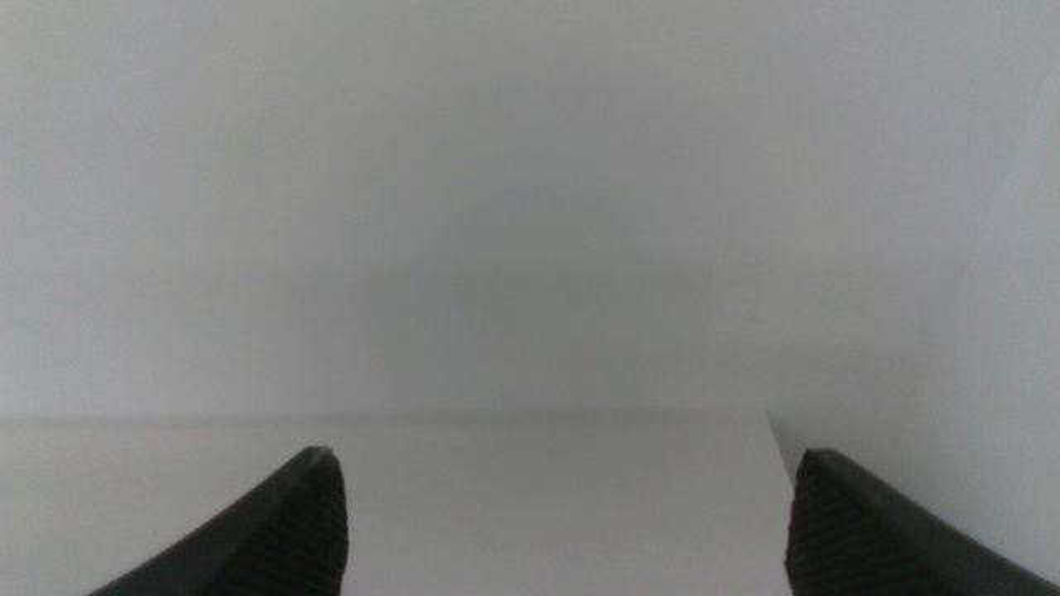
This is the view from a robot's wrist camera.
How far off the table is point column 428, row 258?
Its height is 17.7 cm.
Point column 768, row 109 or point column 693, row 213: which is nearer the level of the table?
Point column 693, row 213 is lower.
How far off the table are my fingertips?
The drop is 40.4 cm.
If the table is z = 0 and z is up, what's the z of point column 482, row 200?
It's 23.0 cm up.
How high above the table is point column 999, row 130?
Its height is 28.8 cm.
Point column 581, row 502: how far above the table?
It's 0.0 cm up.
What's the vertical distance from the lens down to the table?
The camera is at 49.6 cm.
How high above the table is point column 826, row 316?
Its height is 11.9 cm.
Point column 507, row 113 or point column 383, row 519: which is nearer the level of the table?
It's point column 383, row 519.
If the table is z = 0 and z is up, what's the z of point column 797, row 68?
Its height is 33.4 cm.
